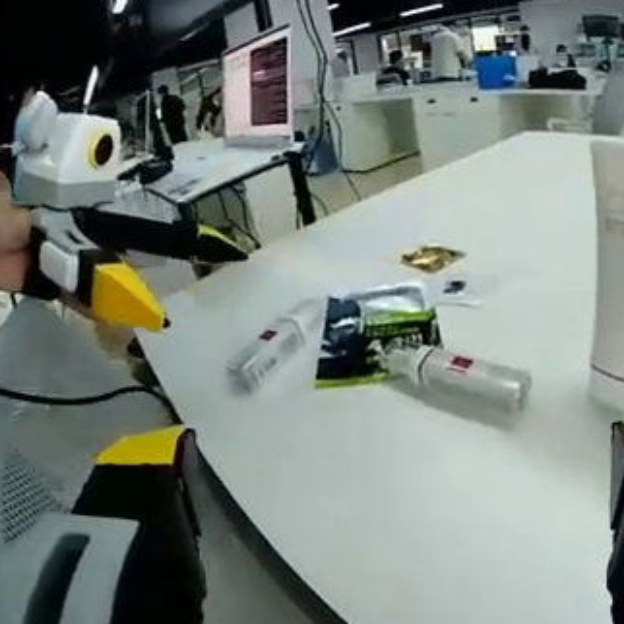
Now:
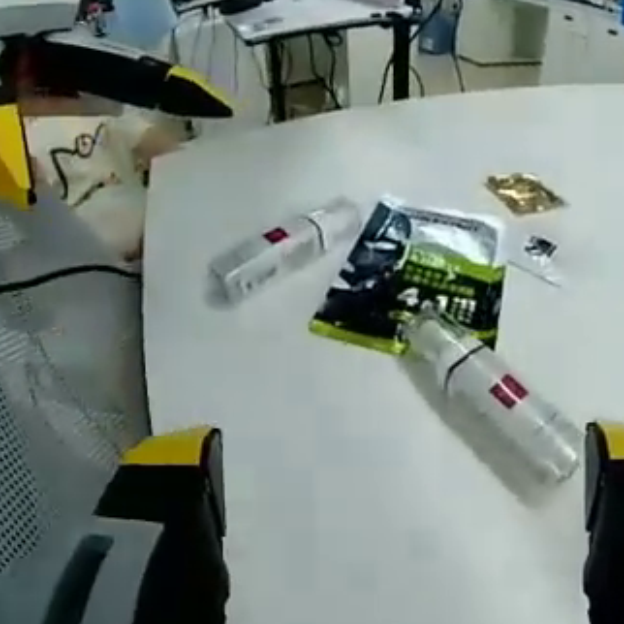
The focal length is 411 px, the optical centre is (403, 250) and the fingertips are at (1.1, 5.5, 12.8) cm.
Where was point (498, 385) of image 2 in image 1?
[451, 363]
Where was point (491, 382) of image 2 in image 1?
[445, 366]
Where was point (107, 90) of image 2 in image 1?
[153, 248]
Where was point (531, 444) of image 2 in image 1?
[487, 389]
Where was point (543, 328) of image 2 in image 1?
[474, 332]
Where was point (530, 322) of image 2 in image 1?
[464, 330]
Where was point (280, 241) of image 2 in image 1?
[272, 338]
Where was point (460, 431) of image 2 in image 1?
[440, 405]
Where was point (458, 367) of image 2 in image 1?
[423, 366]
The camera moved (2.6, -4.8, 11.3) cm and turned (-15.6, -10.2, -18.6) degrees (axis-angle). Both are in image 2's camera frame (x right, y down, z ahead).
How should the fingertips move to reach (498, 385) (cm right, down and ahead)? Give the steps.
Same point in image 1: (451, 363)
Lens distortion: small
With the camera's turn undone = (451, 363) rotated by (15.6, 10.2, 18.6) degrees = (502, 273)
Disparity in y = 273 - 385 = -112 px
Pixels from centre = 273 - 250 = 23 px
Depth = (focal length × move down - pixels from centre × move ahead) / disparity = (411 × (-4.8) - 23 × 11.3) / (-112) = (-1972.8 - 259.9) / (-112) = -2232.7 / (-112) = 19.9 cm
Right of the camera ≈ 4.9 cm
Down from the camera ≈ 6.9 cm
From the fingertips = (right, down, depth) - fingertips = (4.9, 6.9, 19.9) - (1.1, 5.5, 12.8) = (3.8, 1.4, 7.1) cm
Between the fingers? no
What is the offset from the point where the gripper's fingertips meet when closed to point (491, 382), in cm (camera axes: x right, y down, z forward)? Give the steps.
Same point in image 1: (445, 366)
Lens distortion: small
With the camera's turn undone = (445, 366) rotated by (15.6, 10.2, 18.6) degrees = (495, 273)
Disparity in y = 273 - 382 = -109 px
Pixels from centre = 273 - 250 = 23 px
Depth = (focal length × move down - pixels from centre × move ahead) / disparity = (411 × (-4.8) - 23 × 11.3) / (-109) = (-1972.8 - 259.9) / (-109) = -2232.7 / (-109) = 20.5 cm
Right of the camera ≈ 4.6 cm
Down from the camera ≈ 7.0 cm
From the fingertips = (right, down, depth) - fingertips = (4.6, 7.0, 20.5) - (1.1, 5.5, 12.8) = (3.5, 1.5, 7.7) cm
Between the fingers? no
